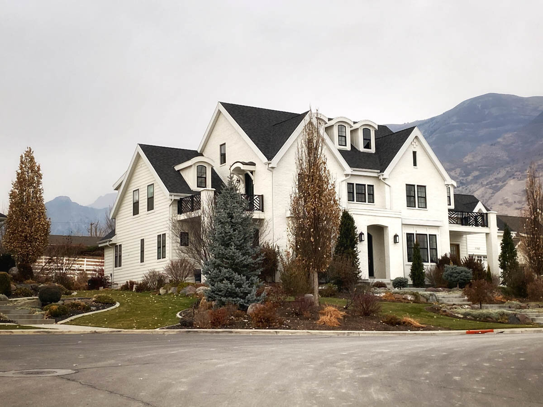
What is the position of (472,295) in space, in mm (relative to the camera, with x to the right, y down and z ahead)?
(8987, 4123, 28891)

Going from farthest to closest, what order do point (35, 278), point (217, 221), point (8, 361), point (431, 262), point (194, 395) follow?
point (431, 262) → point (35, 278) → point (217, 221) → point (8, 361) → point (194, 395)

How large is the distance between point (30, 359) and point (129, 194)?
30981mm

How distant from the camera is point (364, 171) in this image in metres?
40.3

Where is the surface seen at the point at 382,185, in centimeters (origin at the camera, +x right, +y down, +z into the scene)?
(711, -117, 4128)

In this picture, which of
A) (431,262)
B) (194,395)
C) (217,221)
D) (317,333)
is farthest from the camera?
(431,262)

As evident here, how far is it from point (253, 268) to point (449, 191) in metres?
24.6

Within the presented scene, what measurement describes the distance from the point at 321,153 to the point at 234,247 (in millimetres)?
5497

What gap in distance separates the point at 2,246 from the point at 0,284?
21.0 metres

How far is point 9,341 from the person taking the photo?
1638 centimetres

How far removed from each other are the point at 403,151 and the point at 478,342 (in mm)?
26637

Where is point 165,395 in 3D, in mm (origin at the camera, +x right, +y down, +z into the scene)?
(-1304, 2377, 7965)

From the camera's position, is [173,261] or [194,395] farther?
[173,261]

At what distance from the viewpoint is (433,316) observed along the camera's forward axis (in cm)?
2603

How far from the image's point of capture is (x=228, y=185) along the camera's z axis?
25453 millimetres

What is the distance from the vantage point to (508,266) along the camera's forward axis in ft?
128

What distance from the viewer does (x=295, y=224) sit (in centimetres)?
2619

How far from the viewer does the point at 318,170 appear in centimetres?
2589

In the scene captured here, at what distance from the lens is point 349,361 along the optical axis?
37.6 ft

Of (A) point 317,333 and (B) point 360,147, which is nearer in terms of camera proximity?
(A) point 317,333

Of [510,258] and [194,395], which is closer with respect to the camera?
[194,395]

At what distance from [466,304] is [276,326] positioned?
497 inches

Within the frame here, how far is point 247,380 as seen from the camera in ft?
29.9
